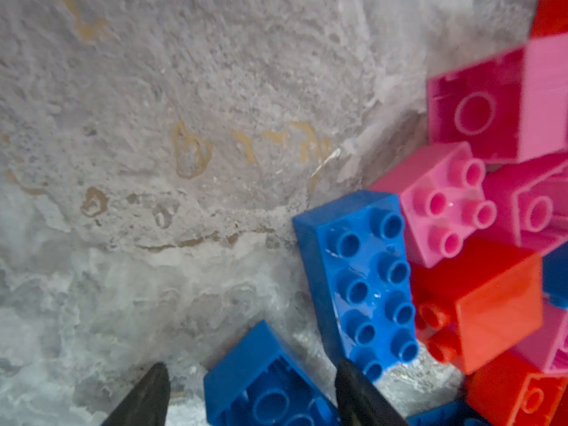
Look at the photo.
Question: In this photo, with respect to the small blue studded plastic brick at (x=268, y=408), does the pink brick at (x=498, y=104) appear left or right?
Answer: Right

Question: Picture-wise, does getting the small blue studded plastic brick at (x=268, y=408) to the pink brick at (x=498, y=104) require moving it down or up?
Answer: Up

